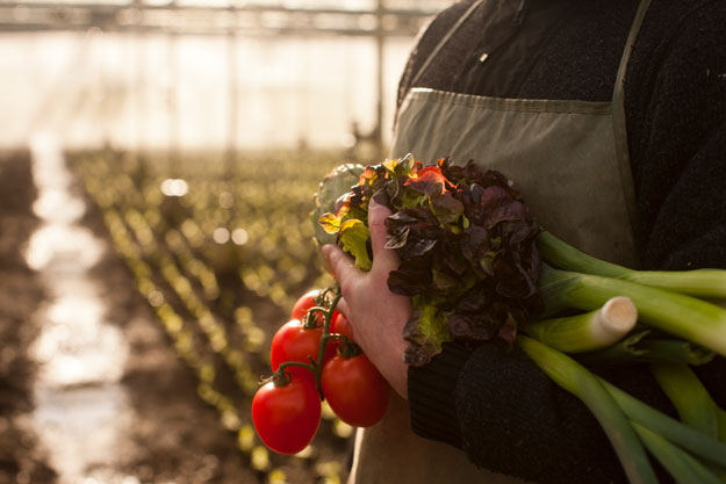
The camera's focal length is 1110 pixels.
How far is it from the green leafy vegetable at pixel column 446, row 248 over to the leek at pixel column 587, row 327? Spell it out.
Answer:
Fourteen centimetres
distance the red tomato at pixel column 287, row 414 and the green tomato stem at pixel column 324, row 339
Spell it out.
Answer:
Eight centimetres
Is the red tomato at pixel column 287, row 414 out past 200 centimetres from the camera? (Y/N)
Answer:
N
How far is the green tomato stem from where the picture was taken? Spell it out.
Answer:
One hundred eight centimetres
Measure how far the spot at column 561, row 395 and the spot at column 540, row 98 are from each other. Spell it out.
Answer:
Thirty centimetres
